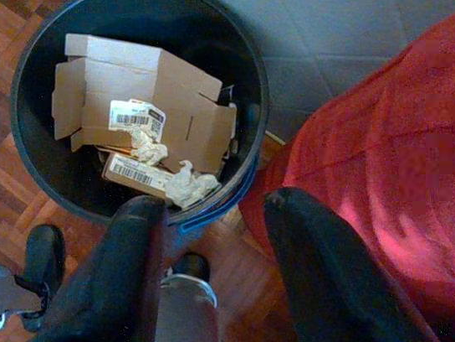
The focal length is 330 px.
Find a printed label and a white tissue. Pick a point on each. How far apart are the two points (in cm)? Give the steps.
Printed label: at (123, 166), depth ≈ 46.2 cm
White tissue: at (149, 152), depth ≈ 49.3 cm
Gap in the image plane ≈ 3.8 cm
Depth gap = 49.3 - 46.2 = 3.1 cm
Straight-line distance = sqrt(gap in the image plane^2 + depth gap^2) = sqrt(3.8^2 + 3.1^2) = 4.9 cm
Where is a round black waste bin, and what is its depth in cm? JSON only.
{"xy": [181, 20], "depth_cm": 42.3}
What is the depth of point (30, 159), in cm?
36.0
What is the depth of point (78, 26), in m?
0.41
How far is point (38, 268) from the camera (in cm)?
60.5
